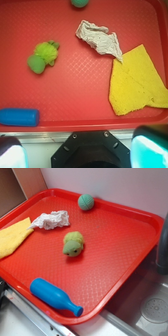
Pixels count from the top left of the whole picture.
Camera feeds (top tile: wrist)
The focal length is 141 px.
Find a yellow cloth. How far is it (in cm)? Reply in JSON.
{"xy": [138, 83], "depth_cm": 28.3}
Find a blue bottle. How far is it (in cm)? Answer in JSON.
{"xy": [12, 117], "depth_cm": 25.6}
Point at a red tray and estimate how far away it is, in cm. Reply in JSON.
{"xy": [10, 10], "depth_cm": 31.0}
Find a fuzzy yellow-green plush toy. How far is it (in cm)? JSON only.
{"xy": [43, 56], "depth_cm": 27.0}
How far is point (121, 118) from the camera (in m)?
0.281
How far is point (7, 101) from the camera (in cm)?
28.8
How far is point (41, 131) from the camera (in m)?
0.267
